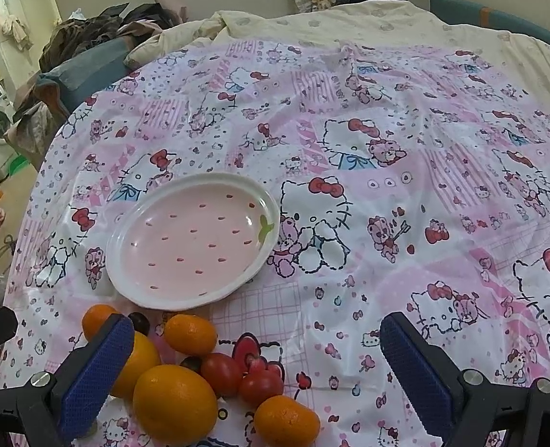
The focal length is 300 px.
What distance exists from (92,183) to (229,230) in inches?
10.14

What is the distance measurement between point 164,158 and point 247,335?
0.326 m

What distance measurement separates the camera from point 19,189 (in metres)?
1.554

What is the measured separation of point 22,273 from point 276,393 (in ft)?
1.413

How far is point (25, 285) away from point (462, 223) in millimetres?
534

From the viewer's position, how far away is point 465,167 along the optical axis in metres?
0.326

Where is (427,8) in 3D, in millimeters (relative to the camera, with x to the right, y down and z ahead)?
(805, -1107, 1082)

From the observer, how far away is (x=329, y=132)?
0.442 meters

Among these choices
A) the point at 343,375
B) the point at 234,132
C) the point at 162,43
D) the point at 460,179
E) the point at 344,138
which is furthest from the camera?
the point at 162,43

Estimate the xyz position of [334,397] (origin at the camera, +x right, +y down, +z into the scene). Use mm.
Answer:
(45, 125, 186)

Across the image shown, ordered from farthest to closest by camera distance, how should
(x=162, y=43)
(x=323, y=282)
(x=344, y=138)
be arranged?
1. (x=162, y=43)
2. (x=344, y=138)
3. (x=323, y=282)

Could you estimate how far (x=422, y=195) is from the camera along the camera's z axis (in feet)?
1.038

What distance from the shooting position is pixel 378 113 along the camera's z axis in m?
0.448

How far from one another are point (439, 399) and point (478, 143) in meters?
0.423

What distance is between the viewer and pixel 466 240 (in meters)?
0.268

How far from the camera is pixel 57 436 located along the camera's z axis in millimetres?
40

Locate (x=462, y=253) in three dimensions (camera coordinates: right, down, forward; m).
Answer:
(0.193, 0.029, 0.261)

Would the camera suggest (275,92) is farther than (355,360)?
Yes

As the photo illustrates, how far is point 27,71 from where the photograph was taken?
74.33 inches

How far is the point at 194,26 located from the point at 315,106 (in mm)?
715

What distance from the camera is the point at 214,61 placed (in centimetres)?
67.2

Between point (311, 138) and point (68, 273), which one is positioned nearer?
point (68, 273)

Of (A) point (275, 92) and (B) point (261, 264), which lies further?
(A) point (275, 92)
